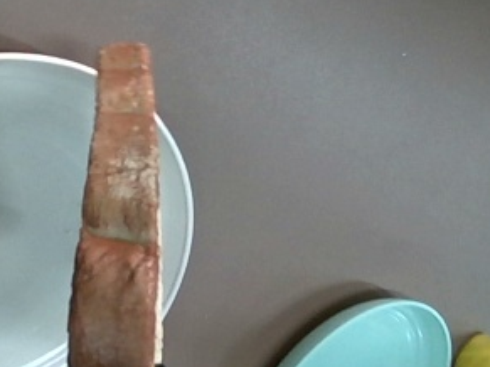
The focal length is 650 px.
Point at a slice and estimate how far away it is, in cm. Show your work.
Location: (115, 308)
Edges: (79, 236), (159, 236)
Size in the image = 159 - 79 = 80 px
True size ≈ 1.7 cm
Distance = focal length × true size / size in the image = 650 × 1.7 / 80 = 13.8 cm
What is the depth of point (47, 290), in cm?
34.4
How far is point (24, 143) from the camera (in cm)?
30.8
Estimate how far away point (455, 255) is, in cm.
52.8
